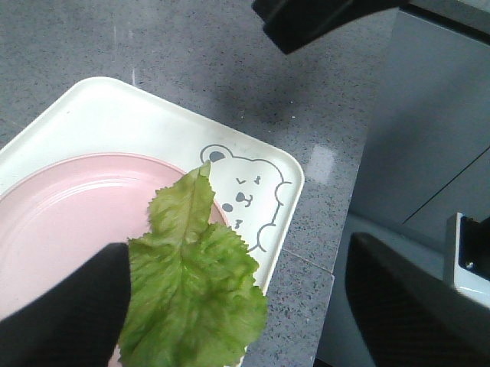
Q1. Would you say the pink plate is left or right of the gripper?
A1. left

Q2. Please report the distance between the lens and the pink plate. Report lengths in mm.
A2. 333

